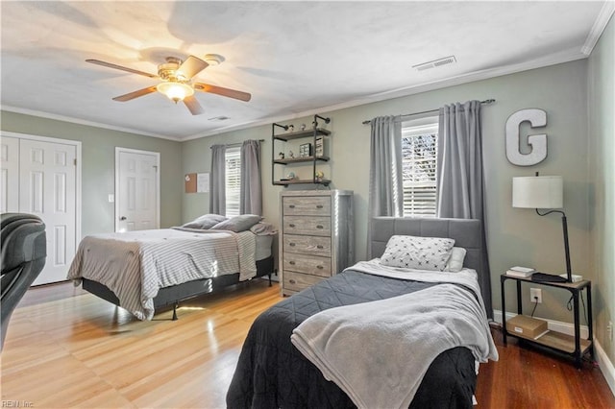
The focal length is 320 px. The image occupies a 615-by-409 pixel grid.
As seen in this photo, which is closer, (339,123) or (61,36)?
(61,36)

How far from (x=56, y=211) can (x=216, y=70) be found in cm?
347

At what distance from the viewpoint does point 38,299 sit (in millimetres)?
3887

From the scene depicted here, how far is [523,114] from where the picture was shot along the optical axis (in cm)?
290

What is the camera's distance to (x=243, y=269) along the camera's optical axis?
4059 mm

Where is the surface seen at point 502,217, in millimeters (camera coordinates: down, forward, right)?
(123, 3039, 1848)

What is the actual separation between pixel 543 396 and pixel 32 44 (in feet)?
14.4

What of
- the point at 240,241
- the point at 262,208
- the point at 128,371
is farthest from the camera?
the point at 262,208

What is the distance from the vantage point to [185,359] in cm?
244

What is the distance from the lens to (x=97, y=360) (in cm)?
241

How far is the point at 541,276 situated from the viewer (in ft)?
8.45

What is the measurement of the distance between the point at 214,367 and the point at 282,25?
2.51 m

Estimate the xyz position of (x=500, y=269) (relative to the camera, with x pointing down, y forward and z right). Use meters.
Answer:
(0.62, 3.05, 1.84)

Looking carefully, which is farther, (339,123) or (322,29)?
(339,123)

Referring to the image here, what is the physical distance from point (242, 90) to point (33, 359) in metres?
3.03

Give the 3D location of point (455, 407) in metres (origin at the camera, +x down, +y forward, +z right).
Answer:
(0.79, 1.25, 0.58)

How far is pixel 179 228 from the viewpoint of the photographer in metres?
4.60

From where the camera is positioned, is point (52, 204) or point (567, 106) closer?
point (567, 106)

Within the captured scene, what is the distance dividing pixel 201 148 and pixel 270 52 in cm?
364

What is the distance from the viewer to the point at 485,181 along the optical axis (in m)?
3.12

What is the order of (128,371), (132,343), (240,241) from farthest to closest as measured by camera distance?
(240,241) → (132,343) → (128,371)

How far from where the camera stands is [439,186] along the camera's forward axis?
3334 mm

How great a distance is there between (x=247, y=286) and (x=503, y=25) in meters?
4.03
